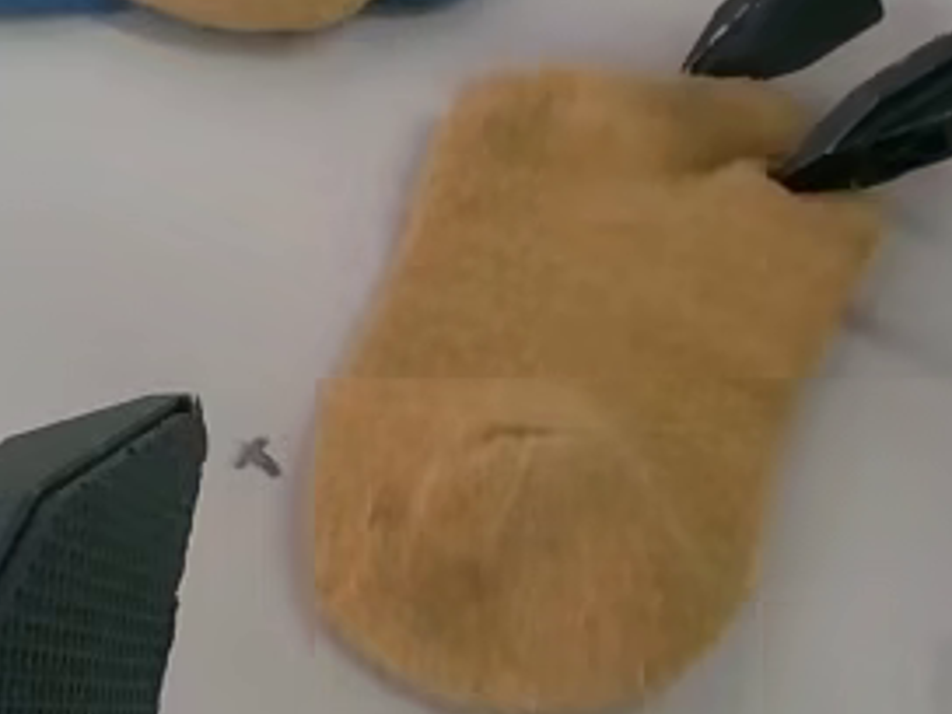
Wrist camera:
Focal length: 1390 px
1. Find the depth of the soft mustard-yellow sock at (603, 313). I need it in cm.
approximately 24.5 cm
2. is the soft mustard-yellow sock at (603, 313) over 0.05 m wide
yes
